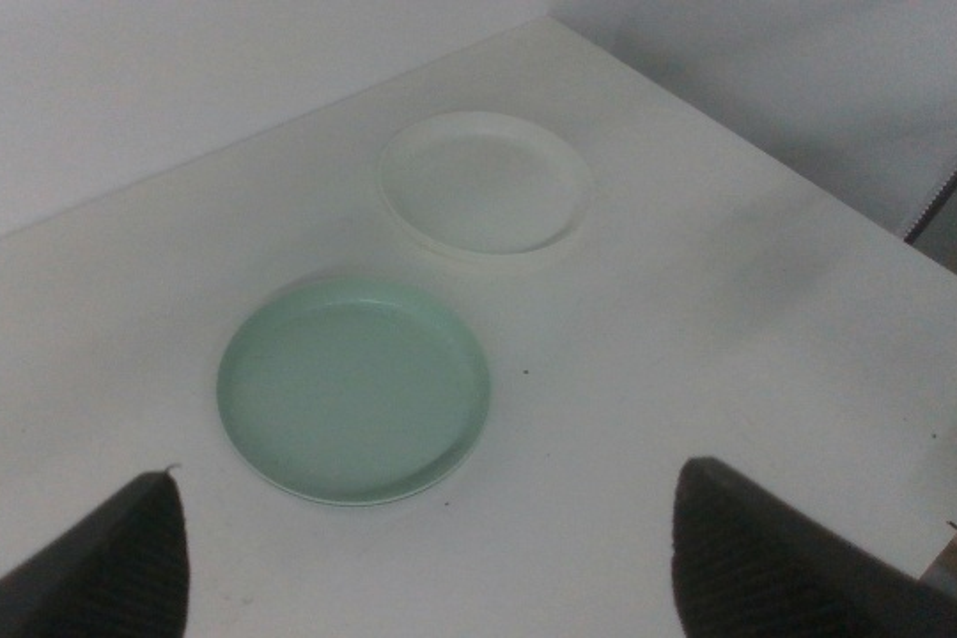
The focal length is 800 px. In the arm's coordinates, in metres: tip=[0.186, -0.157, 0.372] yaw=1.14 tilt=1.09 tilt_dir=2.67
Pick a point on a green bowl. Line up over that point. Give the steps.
Green bowl: pixel (351, 390)
Spot straight below the gripper: below the picture
Error right in the picture ≈ -0.014 m
Error up in the picture ≈ 0.271 m
Picture right, in the arm's axes = (cos(yaw), sin(yaw)) = (cos(1.14), sin(1.14)) = (0.418, 0.909)
Picture up, in the arm's axes = (-sin(yaw), cos(yaw)) = (-0.909, 0.418)
Move = error right * picture right + error up * picture up = -0.014 * (0.418, 0.909) + 0.271 * (-0.909, 0.418) = (-0.252, 0.101) m
New position = tip + move = (0.186, -0.157) + (-0.252, 0.101) = (-0.066, -0.056) m
Distance to move = sqrt((-0.252)^2 + 0.101^2) = 0.271 m
Lined up already (within 0.02 m)? 0.271 >= 0.02, so no
